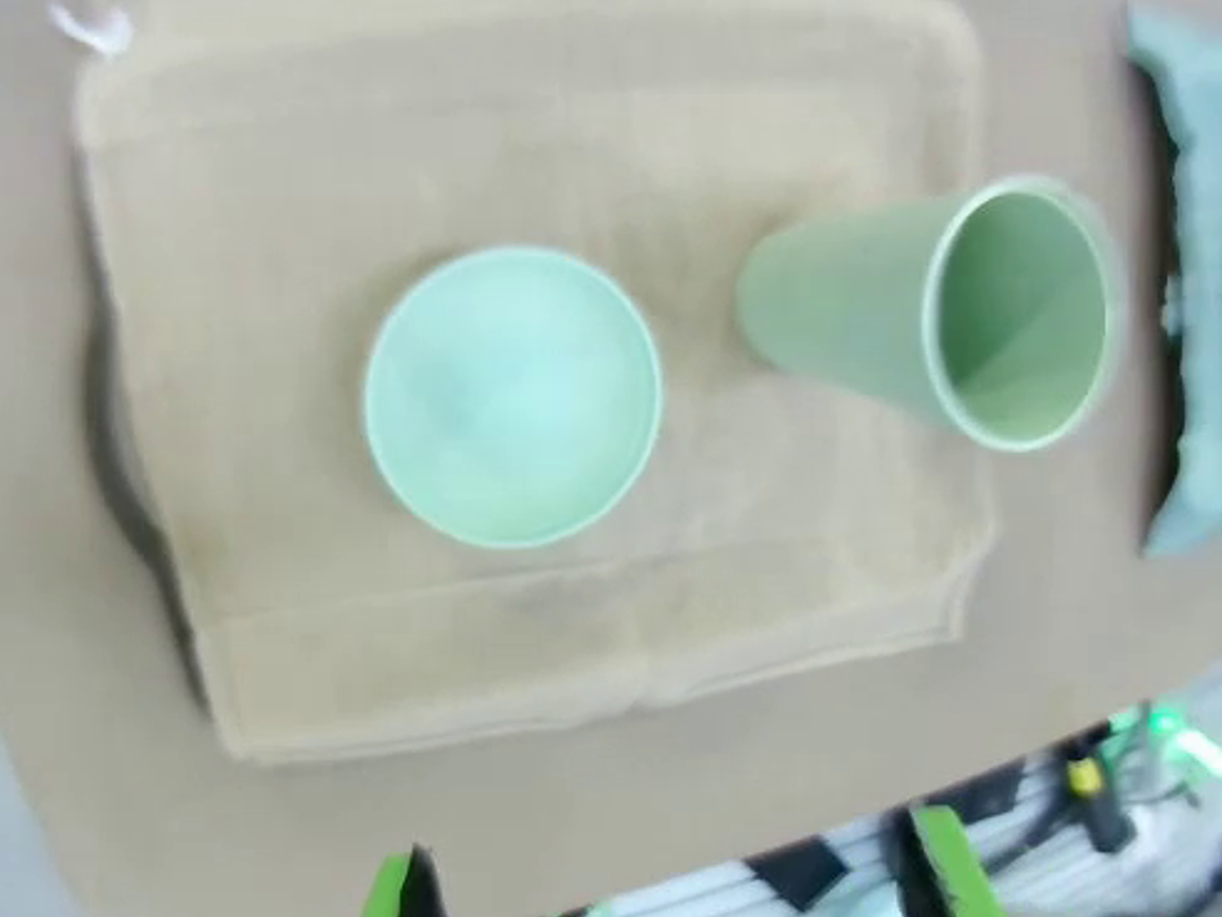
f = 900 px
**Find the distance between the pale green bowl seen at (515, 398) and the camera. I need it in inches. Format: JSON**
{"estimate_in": 15}

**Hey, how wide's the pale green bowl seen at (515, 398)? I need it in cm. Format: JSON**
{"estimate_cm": 12}

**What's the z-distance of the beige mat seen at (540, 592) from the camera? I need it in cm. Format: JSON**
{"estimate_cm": 43}

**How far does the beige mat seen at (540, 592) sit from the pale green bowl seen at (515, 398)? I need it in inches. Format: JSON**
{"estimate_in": 4}

